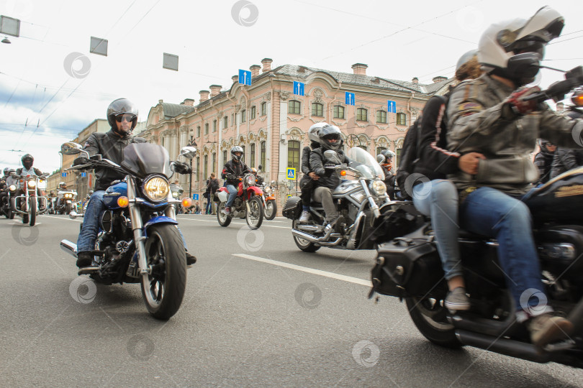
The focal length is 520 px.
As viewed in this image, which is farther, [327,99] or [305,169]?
[327,99]

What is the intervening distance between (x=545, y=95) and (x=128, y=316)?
3.00 meters

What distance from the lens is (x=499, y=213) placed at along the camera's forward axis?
219 centimetres

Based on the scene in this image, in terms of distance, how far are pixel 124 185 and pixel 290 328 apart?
1.78 m

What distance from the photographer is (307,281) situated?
5.03m

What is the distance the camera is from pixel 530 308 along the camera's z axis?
6.72 ft

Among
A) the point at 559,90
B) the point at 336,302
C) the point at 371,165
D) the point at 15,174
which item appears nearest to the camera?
the point at 559,90

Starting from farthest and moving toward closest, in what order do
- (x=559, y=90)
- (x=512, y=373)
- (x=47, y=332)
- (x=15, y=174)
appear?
(x=15, y=174), (x=47, y=332), (x=512, y=373), (x=559, y=90)

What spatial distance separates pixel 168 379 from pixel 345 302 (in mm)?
1931

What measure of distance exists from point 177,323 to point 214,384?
3.78 feet

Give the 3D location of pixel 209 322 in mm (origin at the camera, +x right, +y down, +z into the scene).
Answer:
(-553, 875, 3502)

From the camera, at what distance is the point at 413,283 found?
2.56m

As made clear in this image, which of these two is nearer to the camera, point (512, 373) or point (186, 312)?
point (512, 373)

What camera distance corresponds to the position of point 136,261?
375 centimetres

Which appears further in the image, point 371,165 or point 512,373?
point 371,165

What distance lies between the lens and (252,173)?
41.2 ft

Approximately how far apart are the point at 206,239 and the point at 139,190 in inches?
209

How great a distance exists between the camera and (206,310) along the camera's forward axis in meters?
3.86

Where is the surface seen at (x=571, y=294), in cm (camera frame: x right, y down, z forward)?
(110, 39, 203)

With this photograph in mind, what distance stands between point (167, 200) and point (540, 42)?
2615 mm

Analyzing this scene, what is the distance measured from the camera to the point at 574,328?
1843 mm

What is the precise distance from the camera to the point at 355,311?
380 cm

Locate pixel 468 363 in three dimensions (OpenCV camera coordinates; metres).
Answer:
(0.91, 0.87, 2.65)
